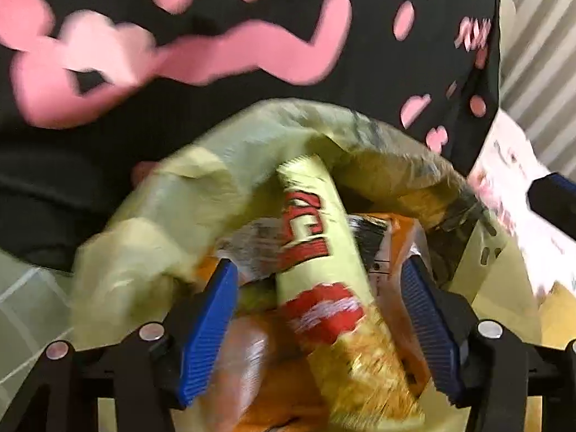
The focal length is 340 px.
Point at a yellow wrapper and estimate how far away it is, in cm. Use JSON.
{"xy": [325, 297], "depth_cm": 13.6}
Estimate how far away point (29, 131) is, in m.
0.14
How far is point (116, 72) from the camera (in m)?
0.16
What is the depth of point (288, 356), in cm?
13.6
